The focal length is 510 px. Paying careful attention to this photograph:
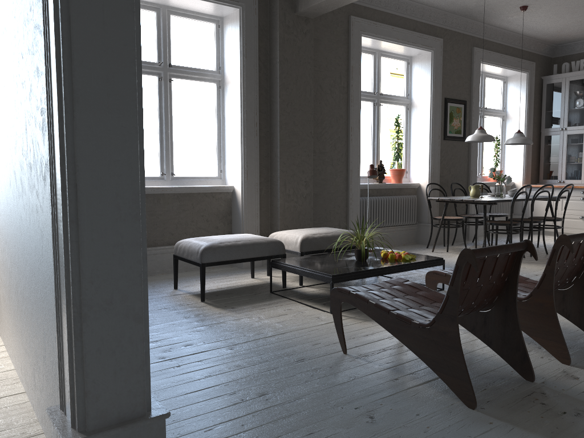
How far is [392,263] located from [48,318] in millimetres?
2916

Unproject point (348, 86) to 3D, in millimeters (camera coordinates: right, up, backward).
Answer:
(428, 1652, -6293)

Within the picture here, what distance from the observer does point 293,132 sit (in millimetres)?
5602

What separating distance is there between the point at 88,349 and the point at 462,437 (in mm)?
1447

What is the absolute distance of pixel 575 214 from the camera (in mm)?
8149

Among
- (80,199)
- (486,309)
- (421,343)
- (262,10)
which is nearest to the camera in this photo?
(80,199)

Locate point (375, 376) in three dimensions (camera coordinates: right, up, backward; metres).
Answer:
(0.32, -0.81, -2.60)

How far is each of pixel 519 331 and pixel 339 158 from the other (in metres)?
4.01

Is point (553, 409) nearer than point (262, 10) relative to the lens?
Yes

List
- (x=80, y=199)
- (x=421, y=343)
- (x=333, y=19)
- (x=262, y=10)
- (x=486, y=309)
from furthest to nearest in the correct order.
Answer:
(x=333, y=19)
(x=262, y=10)
(x=486, y=309)
(x=421, y=343)
(x=80, y=199)

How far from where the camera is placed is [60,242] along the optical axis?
4.80 feet

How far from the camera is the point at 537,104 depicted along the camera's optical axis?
898 centimetres

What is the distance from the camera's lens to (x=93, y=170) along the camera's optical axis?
4.56ft

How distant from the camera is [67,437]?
1.40 metres

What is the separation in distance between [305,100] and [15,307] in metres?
3.86

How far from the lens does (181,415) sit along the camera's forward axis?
85.6 inches

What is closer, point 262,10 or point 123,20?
point 123,20

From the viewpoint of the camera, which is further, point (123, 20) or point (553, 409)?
point (553, 409)

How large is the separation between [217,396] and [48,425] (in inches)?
28.1

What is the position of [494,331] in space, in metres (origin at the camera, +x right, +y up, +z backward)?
(0.96, -0.60, -2.69)

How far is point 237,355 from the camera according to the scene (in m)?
2.89

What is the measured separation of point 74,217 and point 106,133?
0.81 ft

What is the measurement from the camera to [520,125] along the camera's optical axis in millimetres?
8828
